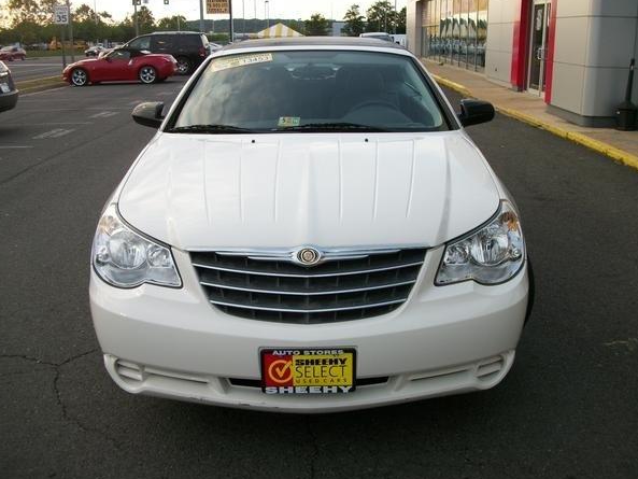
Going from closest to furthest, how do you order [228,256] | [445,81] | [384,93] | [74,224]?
[228,256]
[384,93]
[74,224]
[445,81]

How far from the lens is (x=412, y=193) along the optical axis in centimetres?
303

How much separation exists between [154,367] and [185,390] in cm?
15

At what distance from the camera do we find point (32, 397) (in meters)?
3.44

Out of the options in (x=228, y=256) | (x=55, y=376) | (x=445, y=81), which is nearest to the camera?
(x=228, y=256)

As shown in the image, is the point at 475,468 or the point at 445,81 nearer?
the point at 475,468

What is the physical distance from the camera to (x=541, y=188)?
7826mm

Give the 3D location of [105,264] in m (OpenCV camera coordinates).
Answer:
(-0.87, 0.10, 3.01)

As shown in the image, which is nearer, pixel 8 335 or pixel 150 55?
pixel 8 335

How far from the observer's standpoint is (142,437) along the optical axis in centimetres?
309

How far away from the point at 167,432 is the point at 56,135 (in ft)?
35.6

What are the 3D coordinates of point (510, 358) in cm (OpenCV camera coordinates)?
(77, 48, 296)

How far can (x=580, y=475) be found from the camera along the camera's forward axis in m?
2.78

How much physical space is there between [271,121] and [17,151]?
816 cm

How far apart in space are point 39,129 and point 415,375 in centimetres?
1252

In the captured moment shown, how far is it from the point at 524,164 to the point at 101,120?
9.25 meters

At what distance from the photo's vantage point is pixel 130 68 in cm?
2625

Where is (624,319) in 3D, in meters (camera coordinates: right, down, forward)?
(1.77, 0.46, 4.25)

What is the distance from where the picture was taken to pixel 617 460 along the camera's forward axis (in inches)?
113

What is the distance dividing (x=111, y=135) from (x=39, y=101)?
8.60 metres

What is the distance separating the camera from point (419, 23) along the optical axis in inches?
1771

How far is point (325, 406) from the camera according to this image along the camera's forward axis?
9.04 feet

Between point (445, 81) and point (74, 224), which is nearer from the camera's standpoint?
point (74, 224)
